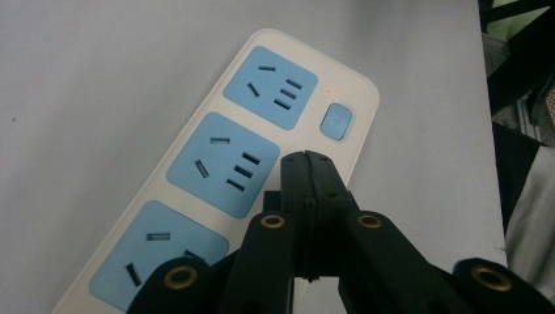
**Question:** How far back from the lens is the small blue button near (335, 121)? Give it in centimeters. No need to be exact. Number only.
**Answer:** 13

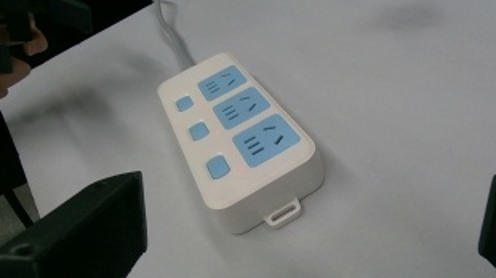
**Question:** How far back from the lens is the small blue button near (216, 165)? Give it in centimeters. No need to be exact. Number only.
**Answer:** 21

